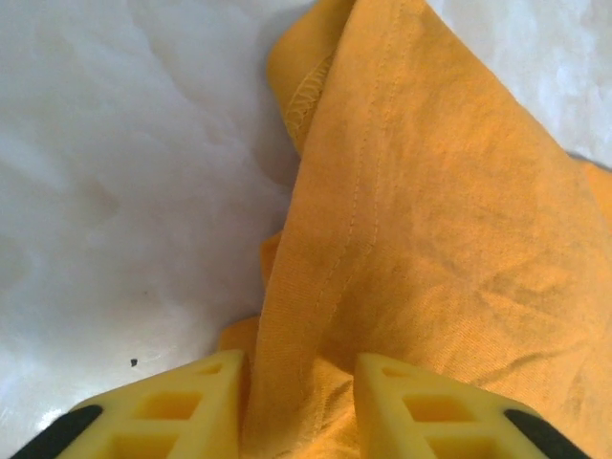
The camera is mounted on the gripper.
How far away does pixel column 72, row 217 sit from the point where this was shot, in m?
0.10 meters.
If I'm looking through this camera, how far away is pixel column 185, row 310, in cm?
Roughly 11 centimeters.
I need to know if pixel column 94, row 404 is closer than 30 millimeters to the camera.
Nope
